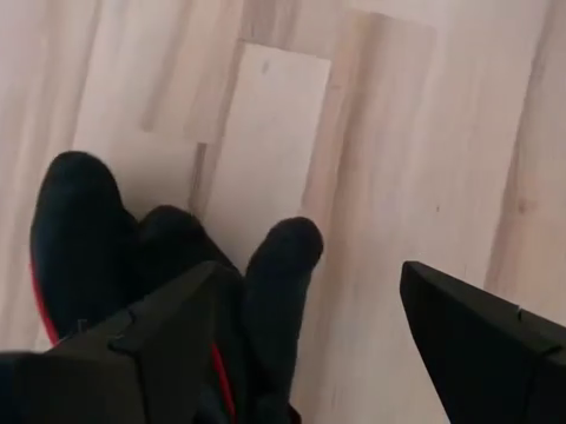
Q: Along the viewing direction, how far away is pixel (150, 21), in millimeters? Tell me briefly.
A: The depth of pixel (150, 21) is 181 mm.
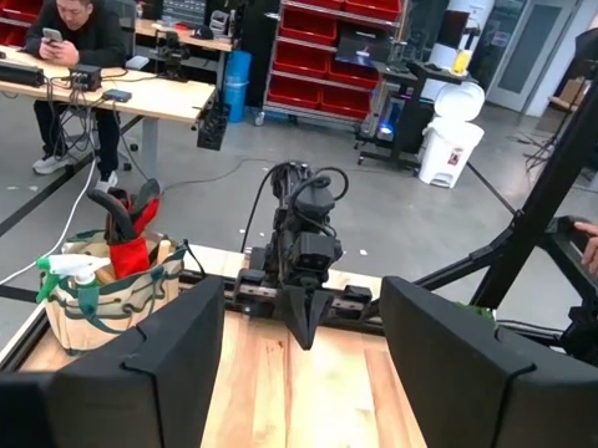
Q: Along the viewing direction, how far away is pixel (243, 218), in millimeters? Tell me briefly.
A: The depth of pixel (243, 218) is 2758 mm.
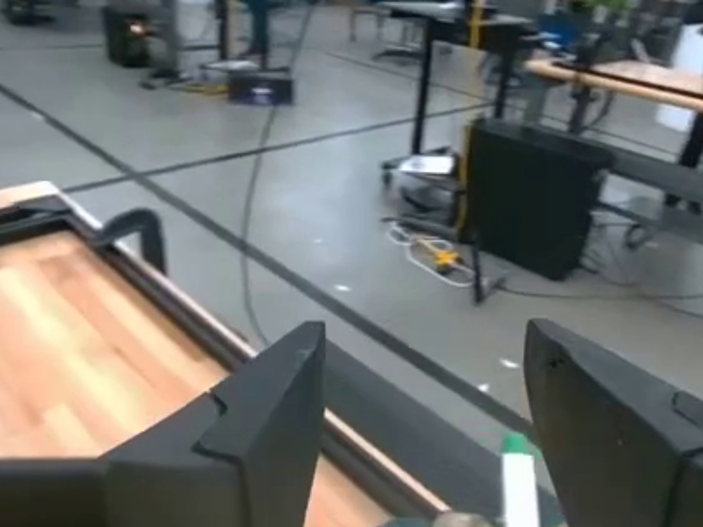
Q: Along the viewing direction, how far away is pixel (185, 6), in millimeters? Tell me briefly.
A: The depth of pixel (185, 6) is 5284 mm.
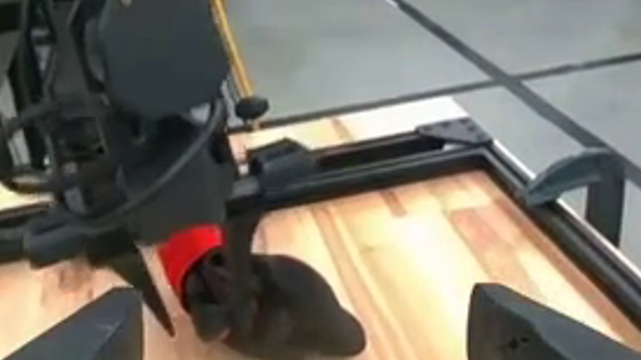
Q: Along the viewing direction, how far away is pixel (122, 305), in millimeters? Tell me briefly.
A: The depth of pixel (122, 305) is 94 mm.
